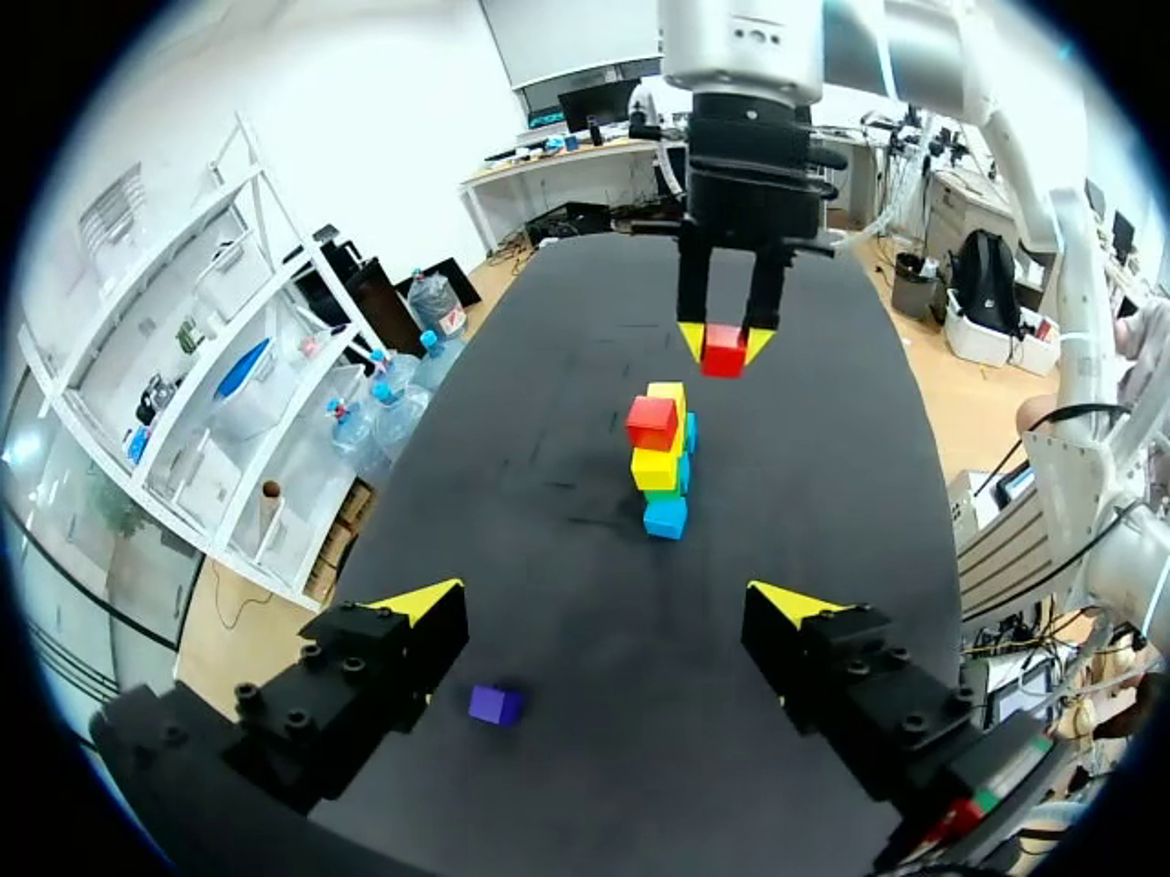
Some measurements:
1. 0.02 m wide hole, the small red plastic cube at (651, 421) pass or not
No.
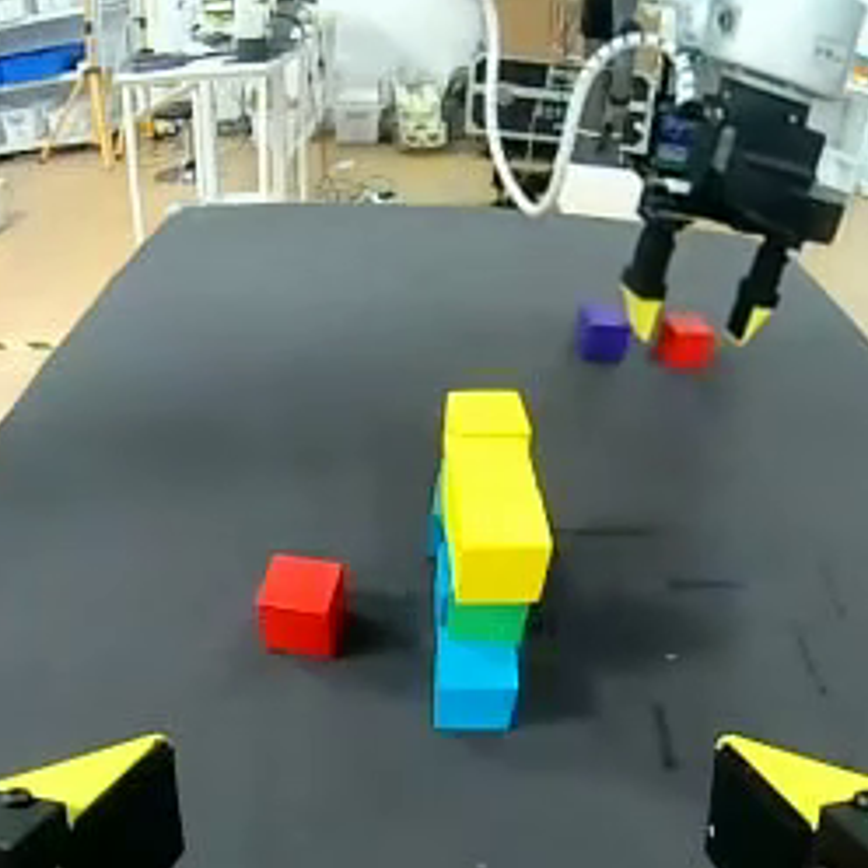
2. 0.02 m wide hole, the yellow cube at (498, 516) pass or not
No.
